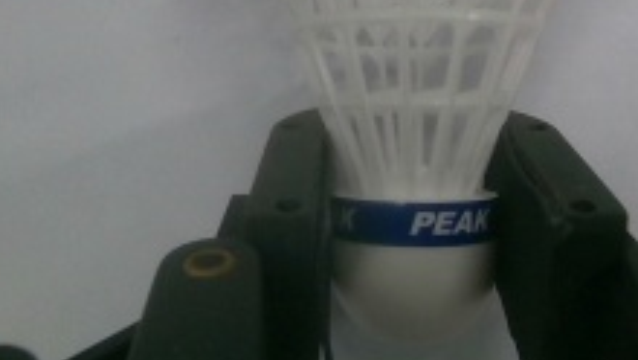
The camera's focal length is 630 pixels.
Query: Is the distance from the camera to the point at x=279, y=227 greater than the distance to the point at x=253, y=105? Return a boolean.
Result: false
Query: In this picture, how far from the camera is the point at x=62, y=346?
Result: roughly 10.6cm
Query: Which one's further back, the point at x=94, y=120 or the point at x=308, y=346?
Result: the point at x=94, y=120
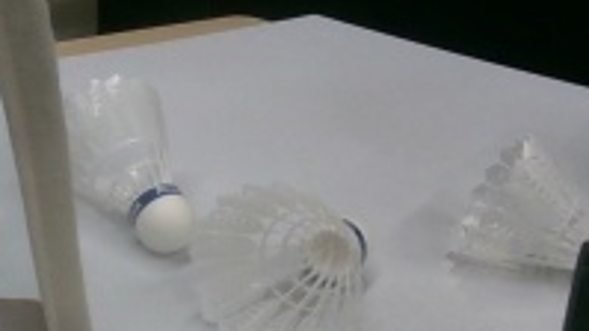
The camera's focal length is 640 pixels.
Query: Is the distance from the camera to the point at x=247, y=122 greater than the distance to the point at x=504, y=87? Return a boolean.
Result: false
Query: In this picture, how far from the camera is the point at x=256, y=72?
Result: roughly 52.8cm
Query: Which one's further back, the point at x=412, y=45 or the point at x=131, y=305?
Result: the point at x=412, y=45
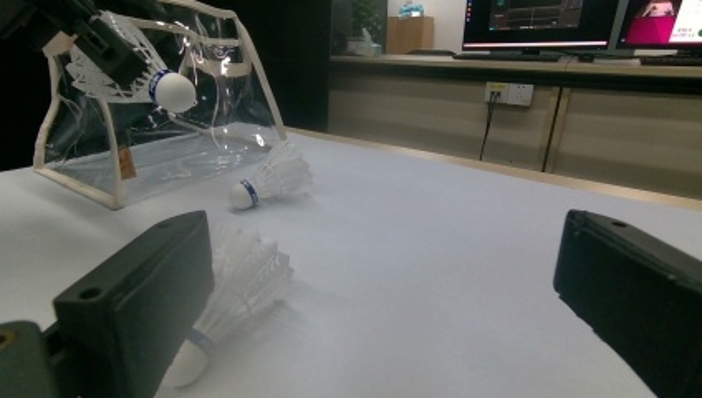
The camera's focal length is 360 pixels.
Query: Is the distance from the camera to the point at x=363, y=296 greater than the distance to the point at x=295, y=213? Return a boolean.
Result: false
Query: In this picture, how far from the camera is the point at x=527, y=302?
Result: roughly 22.8cm
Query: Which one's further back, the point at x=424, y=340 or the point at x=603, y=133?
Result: the point at x=603, y=133
